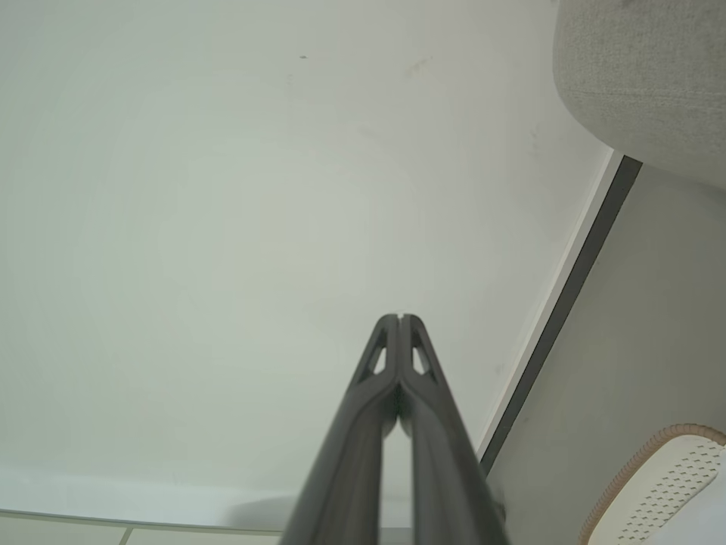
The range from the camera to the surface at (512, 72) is 565 millimetres.
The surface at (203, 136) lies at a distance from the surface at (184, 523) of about 1117 millimetres.
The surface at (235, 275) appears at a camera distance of 734 millimetres.
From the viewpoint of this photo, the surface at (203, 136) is 623 millimetres away.
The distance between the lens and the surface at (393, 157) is 626 millimetres.
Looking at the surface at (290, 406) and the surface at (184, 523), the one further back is the surface at (184, 523).
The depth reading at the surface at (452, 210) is 665 millimetres.
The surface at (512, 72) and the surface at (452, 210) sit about 229 millimetres from each other.
